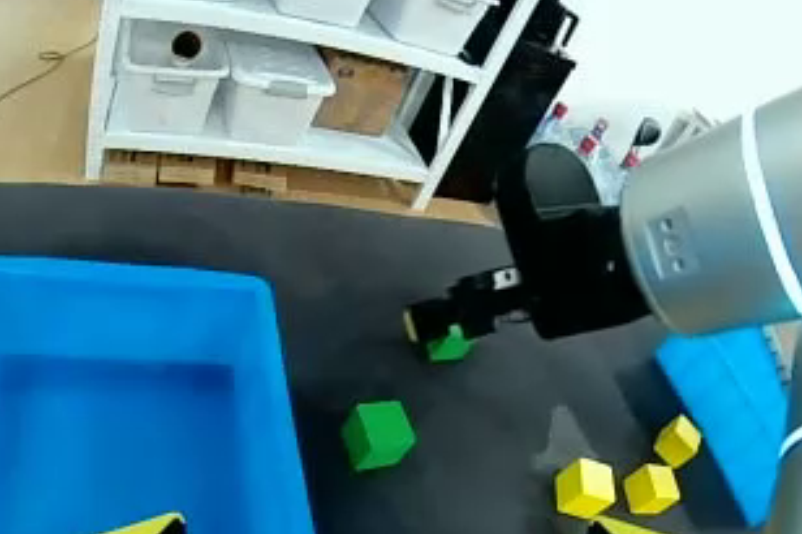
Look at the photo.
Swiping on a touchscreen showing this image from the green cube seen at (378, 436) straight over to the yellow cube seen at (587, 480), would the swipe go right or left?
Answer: right
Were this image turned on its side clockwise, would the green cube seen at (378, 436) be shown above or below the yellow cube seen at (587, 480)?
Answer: above
